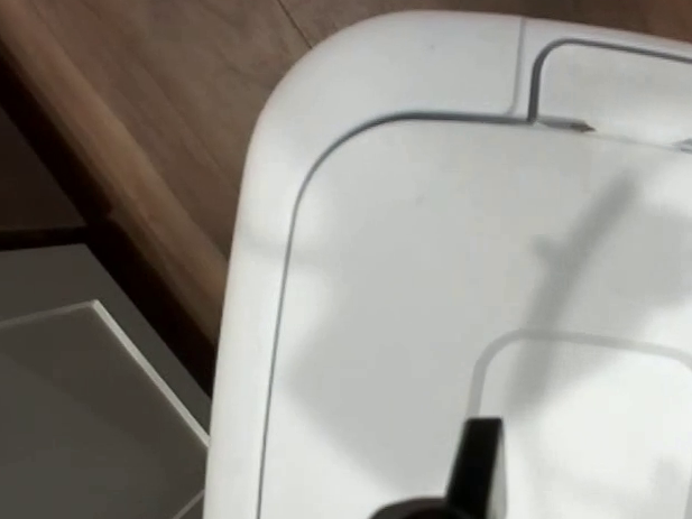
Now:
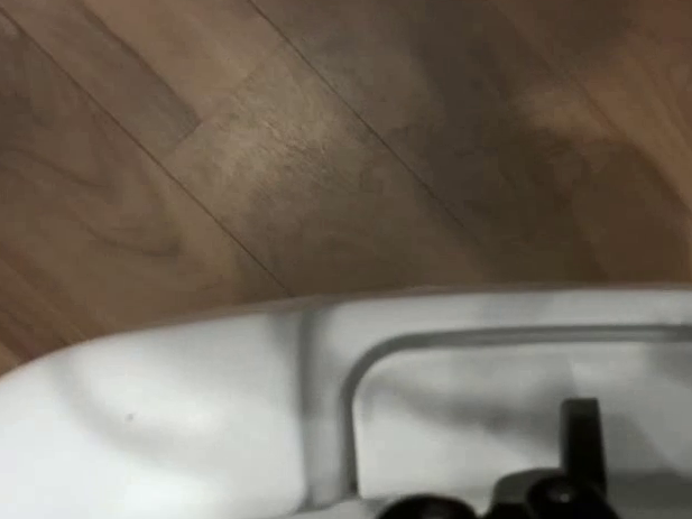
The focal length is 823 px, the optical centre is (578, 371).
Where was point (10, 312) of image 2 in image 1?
[146, 114]
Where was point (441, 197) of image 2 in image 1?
hidden
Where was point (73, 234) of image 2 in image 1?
[208, 59]
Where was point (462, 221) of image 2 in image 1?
hidden
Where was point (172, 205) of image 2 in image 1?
[292, 50]
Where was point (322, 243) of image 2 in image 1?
hidden
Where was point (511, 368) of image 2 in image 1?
[623, 65]
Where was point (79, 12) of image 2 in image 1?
out of view
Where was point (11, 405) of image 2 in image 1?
[372, 33]
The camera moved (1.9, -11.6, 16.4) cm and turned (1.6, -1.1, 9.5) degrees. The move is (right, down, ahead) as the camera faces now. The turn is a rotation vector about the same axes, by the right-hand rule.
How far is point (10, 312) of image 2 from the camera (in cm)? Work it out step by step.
Match in image 1: (146, 114)
Lens distortion: small
With the camera's turn undone = (146, 114) rotated by (-1.6, 1.1, -9.5) degrees = (135, 213)
Parallax in x = 135 - 10 = 125 px
Pixels from centre = 135 - 578 = -443 px
Depth = (focal length * move right - pixels from centre * move ahead) / parallax = (823 * 1.9 - (-443) * 16.4) / 125 = (1563.7 - (-7265.2)) / 125 = 8828.9 / 125 = 70.6 cm
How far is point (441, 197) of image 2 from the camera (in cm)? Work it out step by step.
Match in image 1: hidden, so can't triangulate
Estimated depth: about 73.0 cm
